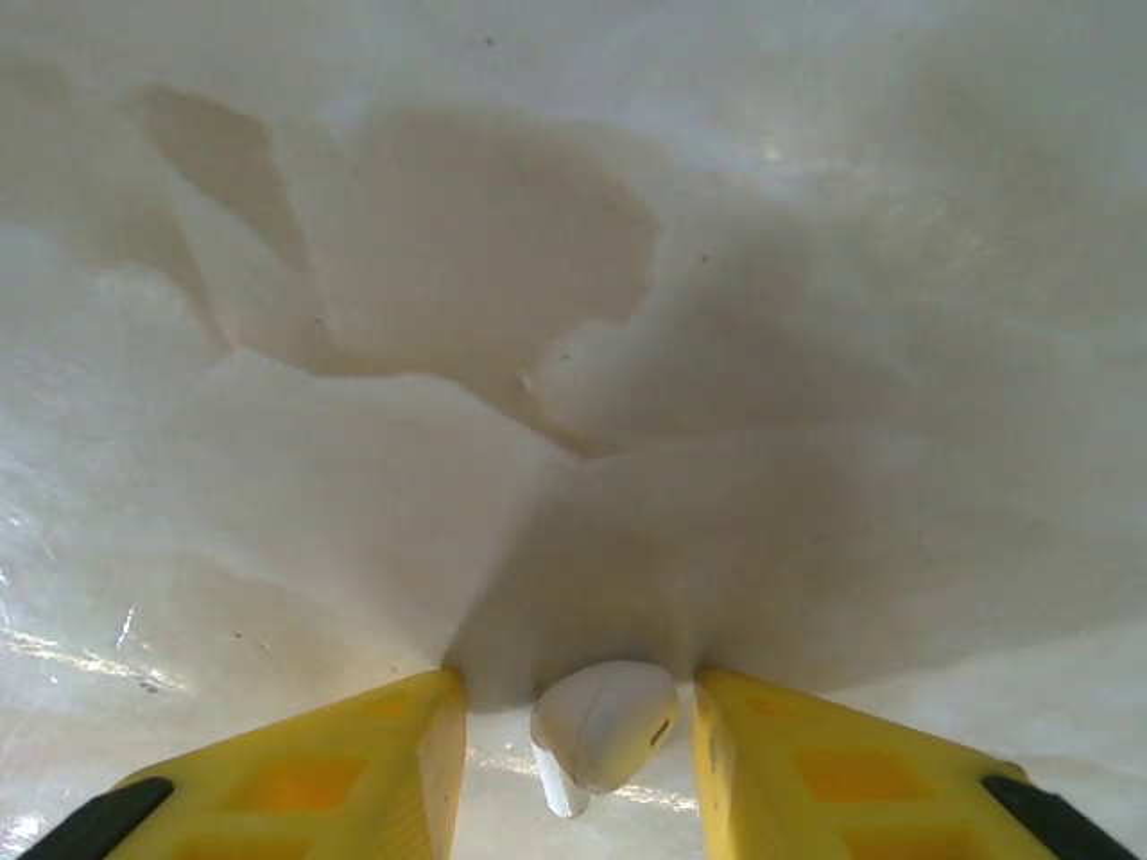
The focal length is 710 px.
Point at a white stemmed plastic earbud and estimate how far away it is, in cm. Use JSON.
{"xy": [599, 724], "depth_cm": 8.4}
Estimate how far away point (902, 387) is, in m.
0.07
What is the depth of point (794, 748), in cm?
6.9
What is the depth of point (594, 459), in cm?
7.0
